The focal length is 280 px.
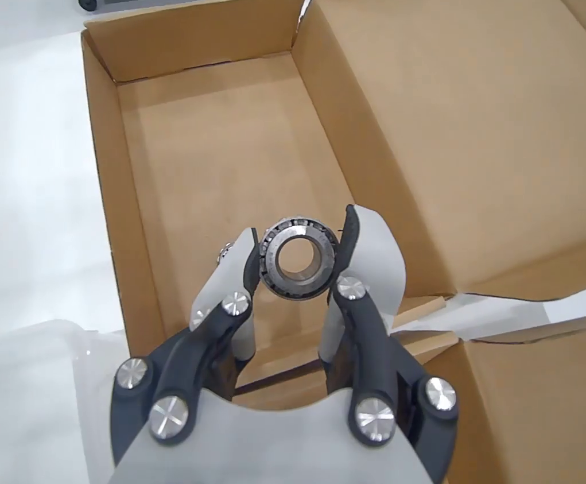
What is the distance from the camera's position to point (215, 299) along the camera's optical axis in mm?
90

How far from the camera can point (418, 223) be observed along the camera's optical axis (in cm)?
20.5

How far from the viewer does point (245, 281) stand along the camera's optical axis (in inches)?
3.94

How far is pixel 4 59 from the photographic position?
0.266 metres

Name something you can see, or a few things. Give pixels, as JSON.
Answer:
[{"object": "steel roller bearing", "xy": [298, 262]}]

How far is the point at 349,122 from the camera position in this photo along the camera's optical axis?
247mm

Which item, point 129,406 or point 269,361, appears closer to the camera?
point 129,406

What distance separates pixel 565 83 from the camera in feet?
0.655

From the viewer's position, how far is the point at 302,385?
0.163m

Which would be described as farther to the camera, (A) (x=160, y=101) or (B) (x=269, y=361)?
(A) (x=160, y=101)

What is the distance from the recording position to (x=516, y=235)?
0.624 ft

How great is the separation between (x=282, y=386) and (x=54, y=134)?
1.037ft

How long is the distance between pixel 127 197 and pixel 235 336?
194 mm

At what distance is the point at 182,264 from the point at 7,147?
221 millimetres

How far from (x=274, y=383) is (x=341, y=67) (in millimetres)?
260

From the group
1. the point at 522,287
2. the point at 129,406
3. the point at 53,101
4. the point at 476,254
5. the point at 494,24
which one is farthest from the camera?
the point at 53,101

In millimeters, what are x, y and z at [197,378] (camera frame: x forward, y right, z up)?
(67, -24, -34)

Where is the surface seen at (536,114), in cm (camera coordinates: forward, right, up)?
(20.0, 19.0, 9.9)
